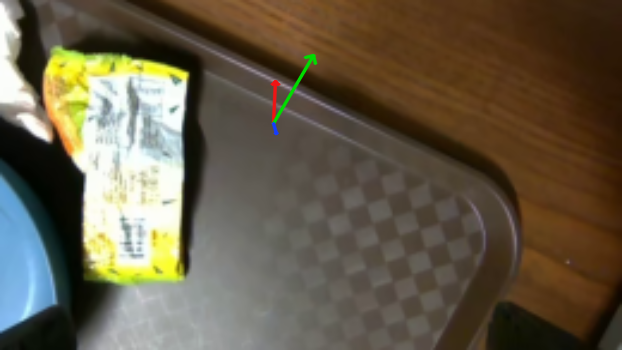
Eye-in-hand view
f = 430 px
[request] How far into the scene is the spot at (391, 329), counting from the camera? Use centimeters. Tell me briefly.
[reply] The camera is 26.2 centimeters from the spot at (391, 329).
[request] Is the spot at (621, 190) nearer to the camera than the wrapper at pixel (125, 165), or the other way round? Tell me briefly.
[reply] The wrapper at pixel (125, 165), I think.
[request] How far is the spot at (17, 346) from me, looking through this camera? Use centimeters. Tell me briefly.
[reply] About 6.9 centimeters.
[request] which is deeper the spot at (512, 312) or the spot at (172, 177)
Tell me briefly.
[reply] The spot at (172, 177) is deeper.
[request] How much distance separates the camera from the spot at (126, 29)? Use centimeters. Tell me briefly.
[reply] The camera is 24.0 centimeters from the spot at (126, 29).
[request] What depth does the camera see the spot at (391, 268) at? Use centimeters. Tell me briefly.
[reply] 25.9 centimeters from the camera.
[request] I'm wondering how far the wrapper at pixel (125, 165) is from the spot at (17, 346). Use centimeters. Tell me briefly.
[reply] It comes to 15.7 centimeters.
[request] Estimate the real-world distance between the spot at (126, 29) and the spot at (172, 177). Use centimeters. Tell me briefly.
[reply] The distance is about 9.4 centimeters.
